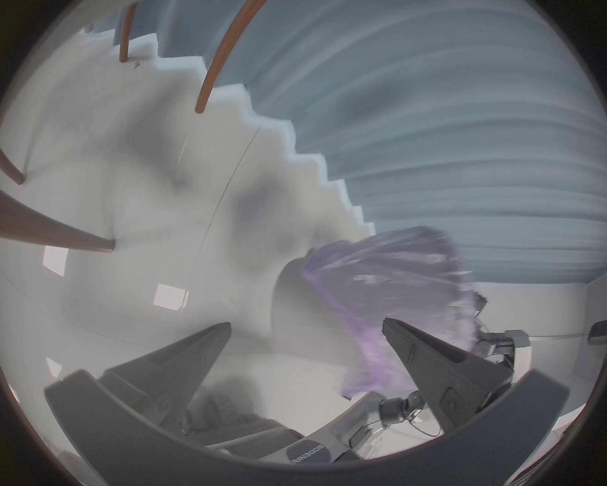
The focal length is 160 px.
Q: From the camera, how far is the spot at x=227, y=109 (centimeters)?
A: 42.1
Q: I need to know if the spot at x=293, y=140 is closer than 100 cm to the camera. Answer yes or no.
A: Yes.
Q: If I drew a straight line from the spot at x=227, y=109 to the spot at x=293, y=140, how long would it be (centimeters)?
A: 28.0
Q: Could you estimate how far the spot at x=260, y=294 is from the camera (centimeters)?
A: 52.2
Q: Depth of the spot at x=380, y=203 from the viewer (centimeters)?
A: 75.3
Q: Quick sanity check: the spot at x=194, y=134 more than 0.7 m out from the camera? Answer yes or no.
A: No.
